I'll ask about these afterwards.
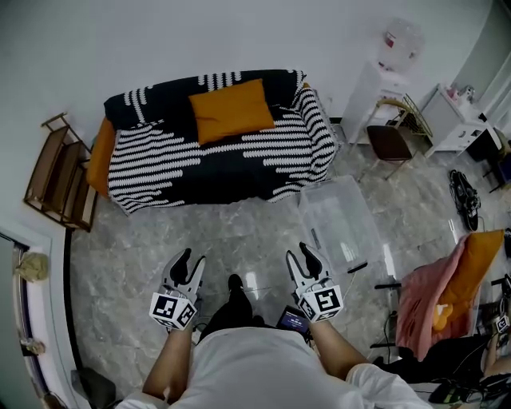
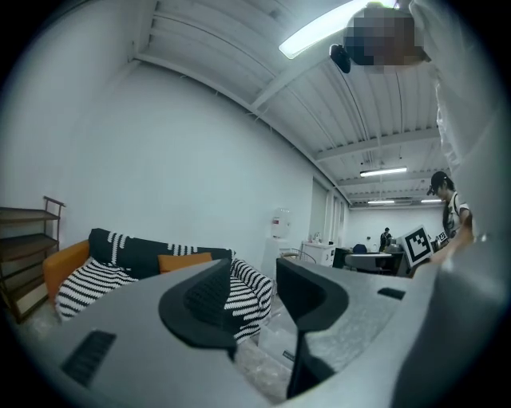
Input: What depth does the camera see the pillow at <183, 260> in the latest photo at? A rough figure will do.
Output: 1.0 metres
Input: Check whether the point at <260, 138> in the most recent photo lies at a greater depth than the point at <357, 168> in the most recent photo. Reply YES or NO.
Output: NO
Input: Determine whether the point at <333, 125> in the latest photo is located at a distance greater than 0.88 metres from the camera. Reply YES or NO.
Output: YES
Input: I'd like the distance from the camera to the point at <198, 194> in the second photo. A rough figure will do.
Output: 1.3 metres
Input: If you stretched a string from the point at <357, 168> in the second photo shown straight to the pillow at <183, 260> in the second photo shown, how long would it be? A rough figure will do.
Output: 4.3 metres
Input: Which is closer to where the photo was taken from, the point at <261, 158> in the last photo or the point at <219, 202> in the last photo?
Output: The point at <219, 202> in the last photo
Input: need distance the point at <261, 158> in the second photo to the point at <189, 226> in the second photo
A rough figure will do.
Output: 1.5 metres
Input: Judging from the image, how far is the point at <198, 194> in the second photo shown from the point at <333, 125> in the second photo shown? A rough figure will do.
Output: 2.5 metres
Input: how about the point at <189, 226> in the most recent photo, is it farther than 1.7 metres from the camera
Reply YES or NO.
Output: NO
